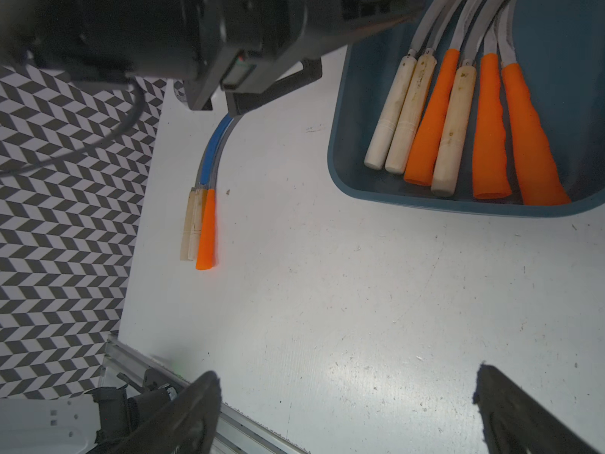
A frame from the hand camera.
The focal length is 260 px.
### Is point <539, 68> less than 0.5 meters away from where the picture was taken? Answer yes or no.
yes

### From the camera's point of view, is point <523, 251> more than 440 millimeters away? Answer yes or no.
no

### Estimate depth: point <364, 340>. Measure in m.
0.295 meters

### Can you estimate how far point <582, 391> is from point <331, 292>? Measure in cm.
23.8 centimeters

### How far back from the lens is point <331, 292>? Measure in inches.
12.9 inches

